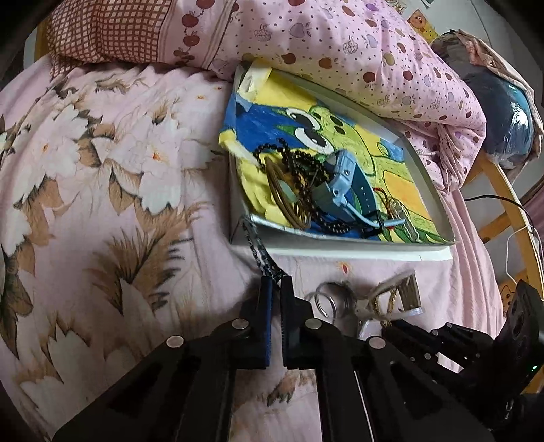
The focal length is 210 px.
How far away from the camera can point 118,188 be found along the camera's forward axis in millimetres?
104

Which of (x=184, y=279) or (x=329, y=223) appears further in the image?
(x=329, y=223)

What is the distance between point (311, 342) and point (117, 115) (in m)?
0.220

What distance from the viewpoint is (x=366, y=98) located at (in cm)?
23.6

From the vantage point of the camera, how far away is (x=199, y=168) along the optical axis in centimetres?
14.2

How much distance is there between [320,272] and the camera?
0.476 feet

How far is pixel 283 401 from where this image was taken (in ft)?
0.287

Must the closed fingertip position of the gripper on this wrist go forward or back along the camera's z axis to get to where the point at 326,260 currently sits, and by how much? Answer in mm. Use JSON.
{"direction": "forward", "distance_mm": 23}

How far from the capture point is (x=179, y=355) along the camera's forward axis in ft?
0.186

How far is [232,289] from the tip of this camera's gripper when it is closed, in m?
0.029

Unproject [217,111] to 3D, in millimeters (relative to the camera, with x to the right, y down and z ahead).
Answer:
(-57, -121, 185)

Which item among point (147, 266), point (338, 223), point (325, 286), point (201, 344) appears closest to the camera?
point (201, 344)

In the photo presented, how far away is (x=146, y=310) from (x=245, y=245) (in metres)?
0.069

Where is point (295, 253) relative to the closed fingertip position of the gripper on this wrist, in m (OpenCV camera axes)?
(0.016, -0.018, 0.013)

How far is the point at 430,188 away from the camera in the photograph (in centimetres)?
29.5

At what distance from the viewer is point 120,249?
0.304 feet

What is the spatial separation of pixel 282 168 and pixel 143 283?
0.132 m

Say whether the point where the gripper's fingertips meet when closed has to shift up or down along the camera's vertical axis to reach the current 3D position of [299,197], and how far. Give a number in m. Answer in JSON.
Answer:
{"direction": "up", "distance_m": 0.057}

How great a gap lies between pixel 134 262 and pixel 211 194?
2.66 inches

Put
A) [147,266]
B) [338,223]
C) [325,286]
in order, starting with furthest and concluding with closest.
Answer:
[338,223]
[325,286]
[147,266]

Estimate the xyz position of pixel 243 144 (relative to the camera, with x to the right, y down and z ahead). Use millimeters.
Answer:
(-25, -73, 169)

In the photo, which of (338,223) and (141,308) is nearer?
(141,308)

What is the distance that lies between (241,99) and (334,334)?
215 mm

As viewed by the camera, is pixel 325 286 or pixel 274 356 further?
pixel 325 286

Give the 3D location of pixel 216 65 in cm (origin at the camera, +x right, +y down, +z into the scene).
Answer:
(-6.9, -20.1, 19.2)

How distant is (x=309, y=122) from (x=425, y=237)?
22.5 centimetres

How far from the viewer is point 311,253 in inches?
5.88
